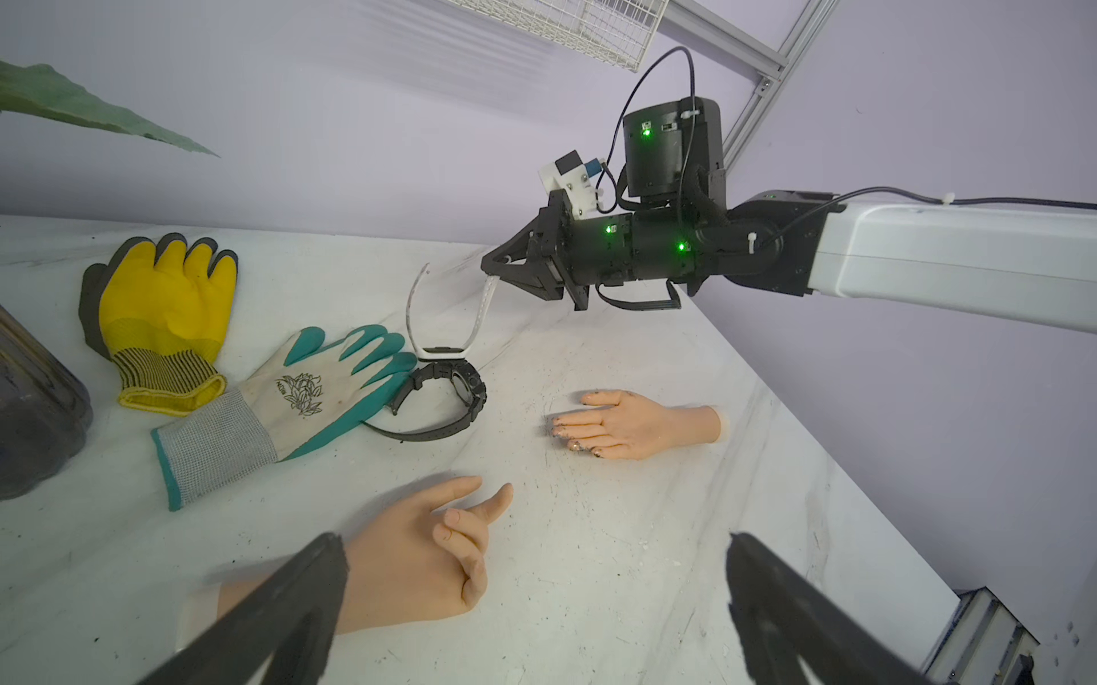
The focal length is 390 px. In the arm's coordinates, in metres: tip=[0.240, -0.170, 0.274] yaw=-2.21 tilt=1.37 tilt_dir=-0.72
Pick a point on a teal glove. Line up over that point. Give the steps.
Teal glove: pixel (308, 398)
Spot straight below the gripper: below the picture
Error right in the picture ~ -0.145 m
Error up in the picture ~ 0.206 m
Picture right, in the arm's axes = (cos(yaw), sin(yaw)) = (cos(-2.21), sin(-2.21)) = (-0.597, -0.803)
Picture up, in the arm's axes = (-sin(yaw), cos(yaw)) = (0.803, -0.597)
Move = error right * picture right + error up * picture up = -0.145 * (-0.597, -0.803) + 0.206 * (0.803, -0.597) = (0.252, -0.007) m
Target = tip + move = (0.240, -0.170) + (0.252, -0.007) = (0.492, -0.177) m
Length of the move = sqrt(0.252**2 + (-0.007)**2) = 0.252 m
Lined up already (within 0.02 m)? 0.252 >= 0.02, so no
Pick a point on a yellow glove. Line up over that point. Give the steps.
Yellow glove: pixel (159, 314)
Spot straight below the gripper: below the picture
Error right in the picture ~ -0.295 m
Error up in the picture ~ 0.251 m
Picture right, in the arm's axes = (cos(yaw), sin(yaw)) = (cos(-2.21), sin(-2.21)) = (-0.597, -0.803)
Picture up, in the arm's axes = (-sin(yaw), cos(yaw)) = (0.803, -0.597)
Move = error right * picture right + error up * picture up = -0.295 * (-0.597, -0.803) + 0.251 * (0.803, -0.597) = (0.378, 0.087) m
Target = tip + move = (0.240, -0.170) + (0.378, 0.087) = (0.618, -0.083) m
Length of the move = sqrt(0.378**2 + 0.087**2) = 0.388 m
Lined up already (within 0.02 m)? 0.388 >= 0.02, so no
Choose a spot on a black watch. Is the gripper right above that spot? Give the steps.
Black watch: pixel (473, 388)
Spot straight below the gripper: below the picture
Error right in the picture ~ 0.001 m
Error up in the picture ~ 0.238 m
Picture right, in the arm's axes = (cos(yaw), sin(yaw)) = (cos(-2.21), sin(-2.21)) = (-0.597, -0.803)
Picture up, in the arm's axes = (-sin(yaw), cos(yaw)) = (0.803, -0.597)
Move = error right * picture right + error up * picture up = 0.001 * (-0.597, -0.803) + 0.238 * (0.803, -0.597) = (0.191, -0.143) m
Target = tip + move = (0.240, -0.170) + (0.191, -0.143) = (0.431, -0.313) m
Length of the move = sqrt(0.191**2 + (-0.143)**2) = 0.239 m
Lined up (within 0.02 m)? 0.239 >= 0.02, so no
